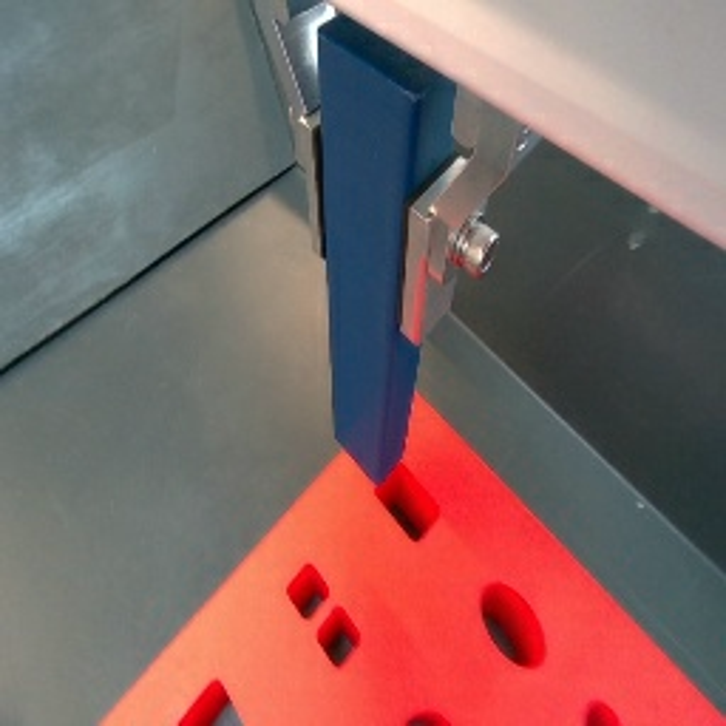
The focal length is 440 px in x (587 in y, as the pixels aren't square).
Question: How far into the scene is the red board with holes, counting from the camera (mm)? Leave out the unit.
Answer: 244

